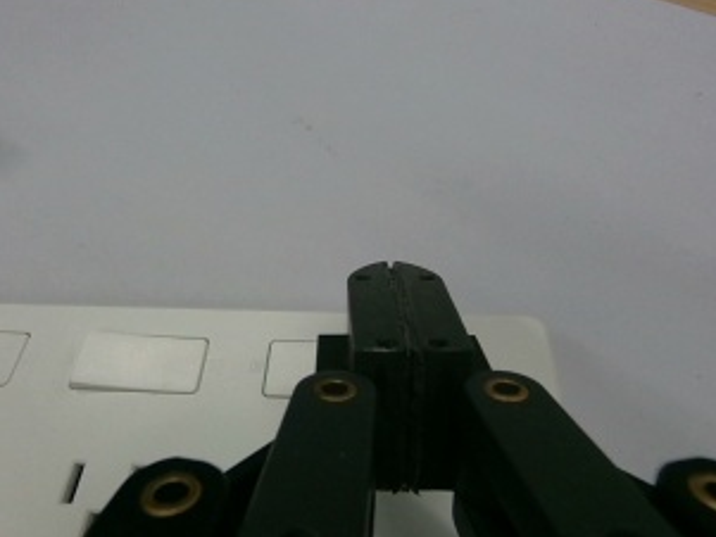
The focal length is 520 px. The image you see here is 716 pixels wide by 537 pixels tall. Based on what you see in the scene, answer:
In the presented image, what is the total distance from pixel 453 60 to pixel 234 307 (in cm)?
14.8

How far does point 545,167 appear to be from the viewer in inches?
7.26

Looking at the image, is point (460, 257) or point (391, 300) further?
point (460, 257)

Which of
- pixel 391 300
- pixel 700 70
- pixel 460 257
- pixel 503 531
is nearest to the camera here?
pixel 503 531

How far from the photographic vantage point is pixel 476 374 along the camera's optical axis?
0.075 m

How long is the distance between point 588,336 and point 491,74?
0.410ft

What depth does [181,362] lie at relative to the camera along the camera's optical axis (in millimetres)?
115

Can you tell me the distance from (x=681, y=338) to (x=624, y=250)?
32 millimetres

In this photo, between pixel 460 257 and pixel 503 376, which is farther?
pixel 460 257

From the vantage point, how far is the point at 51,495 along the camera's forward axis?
0.098 metres

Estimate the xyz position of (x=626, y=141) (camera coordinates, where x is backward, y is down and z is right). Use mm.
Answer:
(-192, -47, 99)

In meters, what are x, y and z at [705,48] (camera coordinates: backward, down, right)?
(-0.226, -0.095, 0.150)

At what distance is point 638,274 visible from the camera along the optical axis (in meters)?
0.156

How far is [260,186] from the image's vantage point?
0.598 feet

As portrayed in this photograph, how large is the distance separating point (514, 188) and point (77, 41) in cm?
21.6

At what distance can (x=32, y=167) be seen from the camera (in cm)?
19.2

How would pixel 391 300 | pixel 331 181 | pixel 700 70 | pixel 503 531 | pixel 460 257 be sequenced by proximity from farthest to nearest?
1. pixel 700 70
2. pixel 331 181
3. pixel 460 257
4. pixel 391 300
5. pixel 503 531

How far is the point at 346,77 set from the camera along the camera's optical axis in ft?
0.724

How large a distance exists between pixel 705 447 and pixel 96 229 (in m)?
0.188

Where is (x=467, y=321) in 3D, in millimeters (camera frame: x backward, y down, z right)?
(-115, 12, 24)

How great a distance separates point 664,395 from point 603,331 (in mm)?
22

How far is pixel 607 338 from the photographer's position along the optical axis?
0.144 metres
